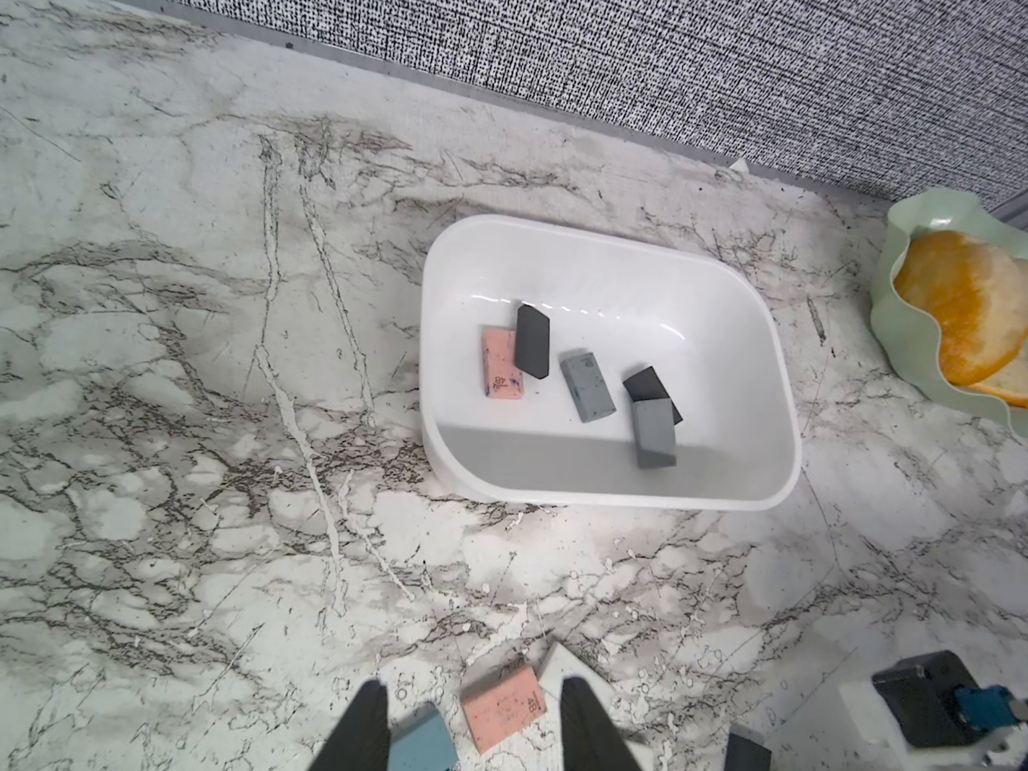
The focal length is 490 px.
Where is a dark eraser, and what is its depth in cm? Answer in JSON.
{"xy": [535, 325], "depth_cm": 32.9}
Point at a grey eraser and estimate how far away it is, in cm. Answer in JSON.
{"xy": [588, 389], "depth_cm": 33.1}
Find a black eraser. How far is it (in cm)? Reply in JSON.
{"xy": [747, 756], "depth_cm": 29.2}
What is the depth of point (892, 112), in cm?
45.3
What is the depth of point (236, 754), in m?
0.23
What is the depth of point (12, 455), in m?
0.24
